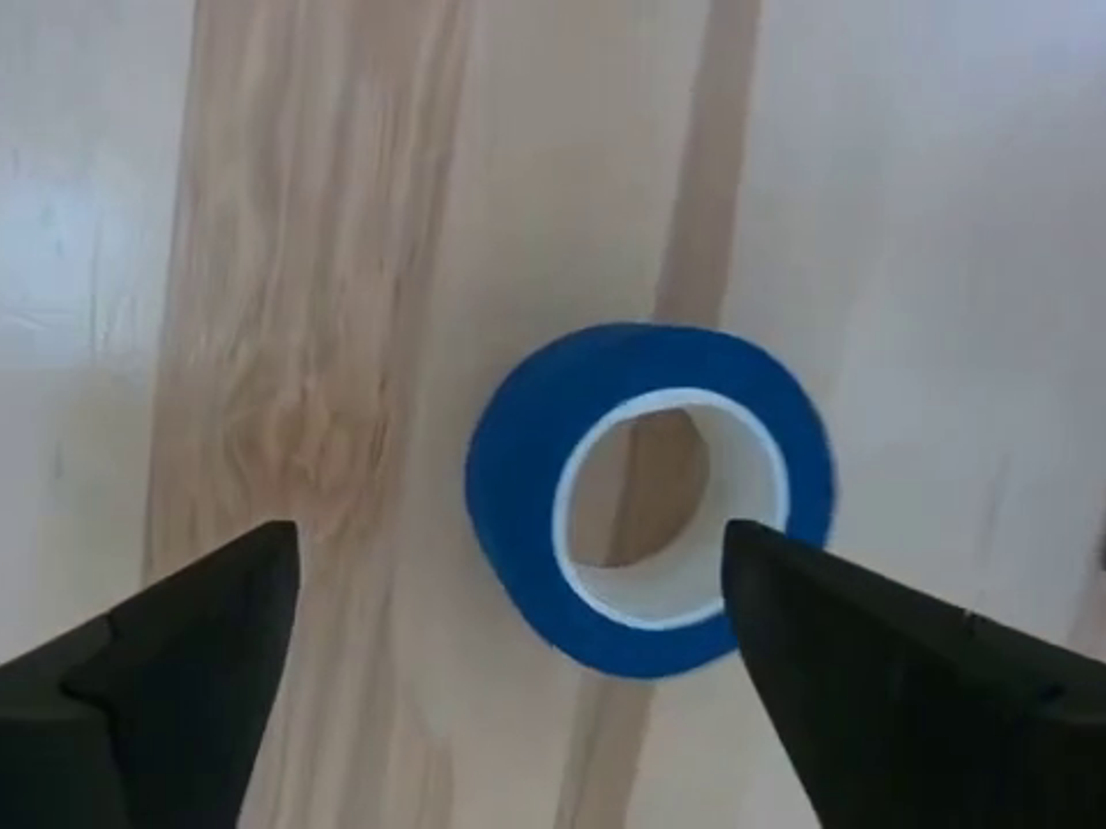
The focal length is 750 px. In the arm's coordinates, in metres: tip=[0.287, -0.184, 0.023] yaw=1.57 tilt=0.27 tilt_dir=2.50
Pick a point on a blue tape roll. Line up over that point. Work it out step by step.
Blue tape roll: at (517, 526)
Where the gripper would land: (486, 515)
Error right in the picture ≈ 0.004 m
Error up in the picture ≈ -0.001 m
Picture right, in the arm's axes = (cos(yaw), sin(yaw)) = (cos(1.57), sin(1.57)) = (0.001, 1.000)
Picture up, in the arm's axes = (-sin(yaw), cos(yaw)) = (-1.000, 0.001)
Move = error right × picture right + error up × picture up = 0.004 × (0.001, 1.000) + (-0.001) × (-1.000, 0.001) = (0.001, 0.004) m
Target = tip + move = (0.287, -0.184) + (0.001, 0.004) = (0.288, -0.180) m
Length of the move = √(0.001² + 0.004²) = 0.004 m
Lined up before the move (within 0.02 m)? 0.004 < 0.02, so yes
